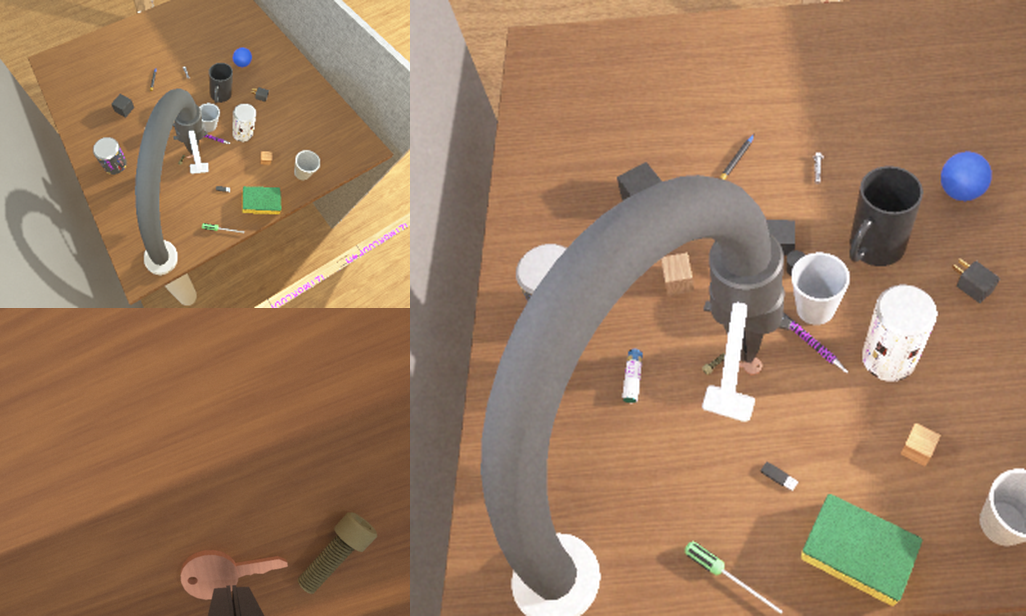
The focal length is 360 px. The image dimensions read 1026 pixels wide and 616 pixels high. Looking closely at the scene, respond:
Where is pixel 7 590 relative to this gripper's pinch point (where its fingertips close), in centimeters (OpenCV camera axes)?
(-8.8, 0.0, 0.6)

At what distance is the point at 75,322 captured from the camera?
0.340 feet

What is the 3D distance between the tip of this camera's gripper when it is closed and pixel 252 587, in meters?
0.01

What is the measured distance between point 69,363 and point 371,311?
8.9cm

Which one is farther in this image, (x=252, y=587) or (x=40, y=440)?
(x=252, y=587)

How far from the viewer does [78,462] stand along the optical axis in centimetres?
12.2

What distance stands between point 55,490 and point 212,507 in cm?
5.5

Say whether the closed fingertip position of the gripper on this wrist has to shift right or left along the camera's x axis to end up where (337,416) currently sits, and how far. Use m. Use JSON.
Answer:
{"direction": "right", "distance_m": 0.033}

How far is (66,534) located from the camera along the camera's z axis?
0.13 m

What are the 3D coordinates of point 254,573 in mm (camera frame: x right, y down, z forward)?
(20, 44, 145)

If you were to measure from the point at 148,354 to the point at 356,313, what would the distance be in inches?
2.42

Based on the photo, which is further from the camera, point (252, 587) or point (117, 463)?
point (252, 587)

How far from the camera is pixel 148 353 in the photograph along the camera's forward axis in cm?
10.8

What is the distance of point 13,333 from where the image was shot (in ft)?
0.34

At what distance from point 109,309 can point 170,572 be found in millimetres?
96

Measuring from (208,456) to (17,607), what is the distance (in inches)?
4.02

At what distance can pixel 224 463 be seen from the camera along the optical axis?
12.4 centimetres

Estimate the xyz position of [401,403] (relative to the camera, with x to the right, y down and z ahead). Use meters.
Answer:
(0.063, -0.019, 0.117)

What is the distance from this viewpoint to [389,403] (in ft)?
0.38

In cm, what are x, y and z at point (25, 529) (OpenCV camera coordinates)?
(-6.5, 2.5, 13.3)

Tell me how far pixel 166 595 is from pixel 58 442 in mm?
75

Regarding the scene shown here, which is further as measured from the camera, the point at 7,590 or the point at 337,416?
the point at 7,590

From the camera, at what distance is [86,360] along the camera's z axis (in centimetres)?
10.8

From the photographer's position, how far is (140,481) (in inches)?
4.96
